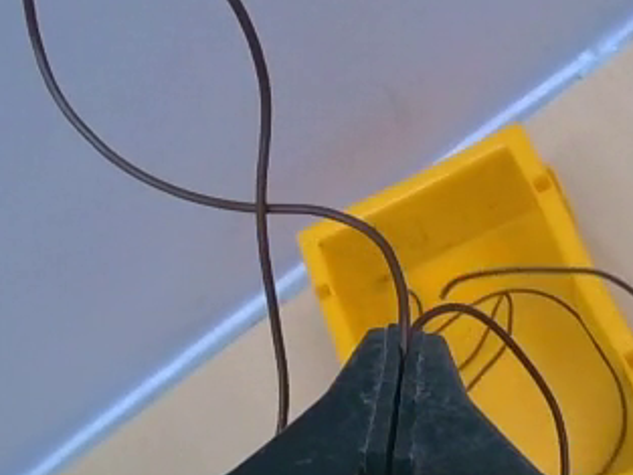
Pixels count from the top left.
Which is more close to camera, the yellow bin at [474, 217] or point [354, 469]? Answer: Point [354, 469].
